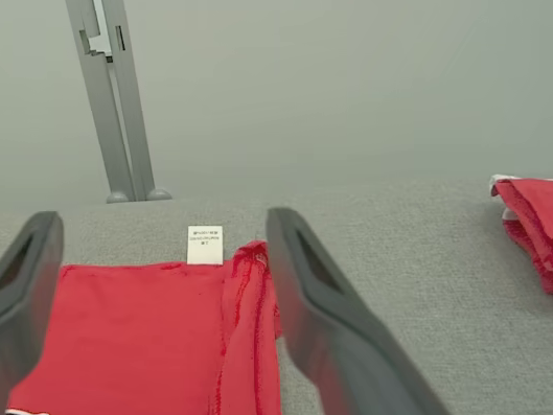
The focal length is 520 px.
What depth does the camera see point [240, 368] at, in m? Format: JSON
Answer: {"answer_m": 0.278}
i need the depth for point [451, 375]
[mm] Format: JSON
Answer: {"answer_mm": 304}
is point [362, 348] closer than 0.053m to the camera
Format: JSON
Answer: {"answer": false}
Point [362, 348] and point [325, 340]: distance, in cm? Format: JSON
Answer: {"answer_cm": 0.5}
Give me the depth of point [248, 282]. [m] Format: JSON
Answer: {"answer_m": 0.349}
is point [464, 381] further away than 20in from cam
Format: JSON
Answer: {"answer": false}
